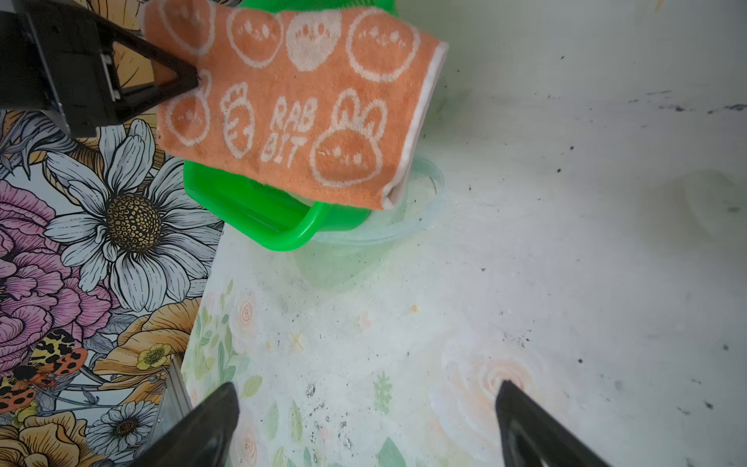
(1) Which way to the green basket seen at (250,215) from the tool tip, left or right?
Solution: Left.
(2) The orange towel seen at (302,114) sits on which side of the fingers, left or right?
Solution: Left.
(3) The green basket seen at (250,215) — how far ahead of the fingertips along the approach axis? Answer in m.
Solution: Approximately 0.214 m.
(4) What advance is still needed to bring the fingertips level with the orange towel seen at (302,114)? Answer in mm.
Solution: Approximately 167 mm.
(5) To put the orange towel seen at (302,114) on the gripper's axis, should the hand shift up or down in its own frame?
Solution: Up.
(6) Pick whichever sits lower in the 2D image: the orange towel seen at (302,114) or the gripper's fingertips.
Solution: The gripper's fingertips.
